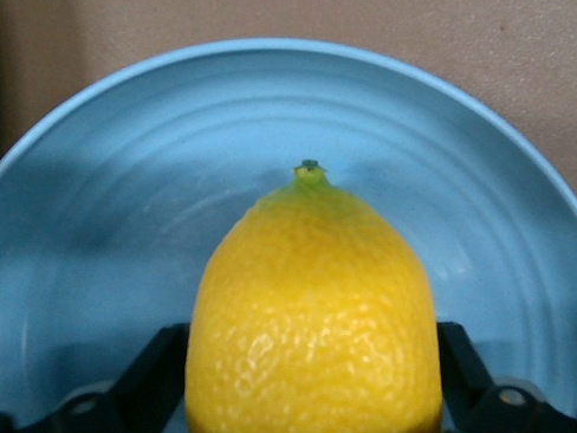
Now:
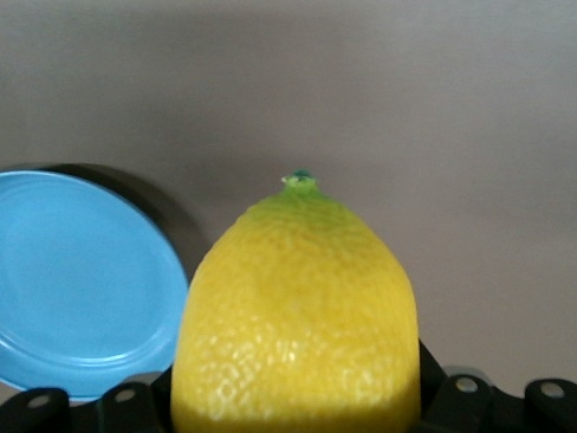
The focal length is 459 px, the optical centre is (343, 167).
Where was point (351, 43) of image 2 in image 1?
out of view
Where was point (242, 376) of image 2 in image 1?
moved
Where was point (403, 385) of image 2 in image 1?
moved
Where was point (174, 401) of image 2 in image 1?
on the gripper
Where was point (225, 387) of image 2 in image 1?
moved
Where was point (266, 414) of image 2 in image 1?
moved
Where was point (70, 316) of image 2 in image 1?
out of view
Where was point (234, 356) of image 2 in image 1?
moved
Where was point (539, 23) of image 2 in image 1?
out of view
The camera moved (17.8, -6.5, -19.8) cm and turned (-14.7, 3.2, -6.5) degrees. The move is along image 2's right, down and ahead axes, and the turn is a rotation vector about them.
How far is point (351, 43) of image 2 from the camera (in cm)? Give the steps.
Same point in image 1: out of view, so can't triangulate
Estimated depth ≈ 30.2 cm
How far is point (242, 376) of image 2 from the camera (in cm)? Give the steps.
Same point in image 1: it moved, so can't triangulate
Estimated depth ≈ 9.5 cm
